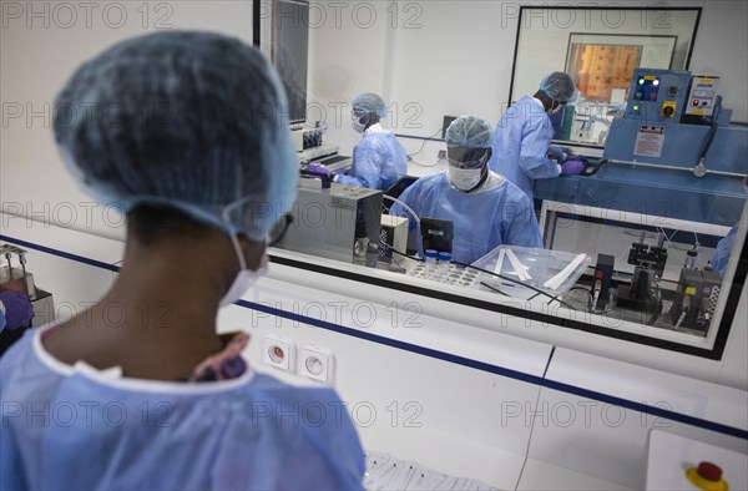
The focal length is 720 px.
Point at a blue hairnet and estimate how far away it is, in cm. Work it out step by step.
Pixel: (181, 128)
Endpoints: (61, 91), (296, 168)
Apparent size = √((296 − 61)² + (168 − 91)²) = 247 px
Physical size ≈ 28.2 cm
Depth = focal length × physical size ÷ apparent size = 720 × 28.2 ÷ 247 = 82.2 cm
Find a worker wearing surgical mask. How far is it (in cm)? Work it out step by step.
Pixel: (473, 196)
Endpoints: (446, 130), (500, 244)
Apparent size = √((500 − 446)² + (244 − 130)²) = 126 px
Physical size ≈ 43.0 cm
Depth = focal length × physical size ÷ apparent size = 720 × 43.0 ÷ 126 = 245.7 cm
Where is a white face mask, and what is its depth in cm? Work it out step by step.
Pixel: (244, 282)
Endpoints: (220, 305), (267, 259)
Apparent size = √((267 − 220)² + (305 − 259)²) = 66 px
Physical size ≈ 8.9 cm
Depth = focal length × physical size ÷ apparent size = 720 × 8.9 ÷ 66 = 97.1 cm
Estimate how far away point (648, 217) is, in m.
2.916
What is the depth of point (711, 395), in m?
1.319
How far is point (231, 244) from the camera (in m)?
0.914
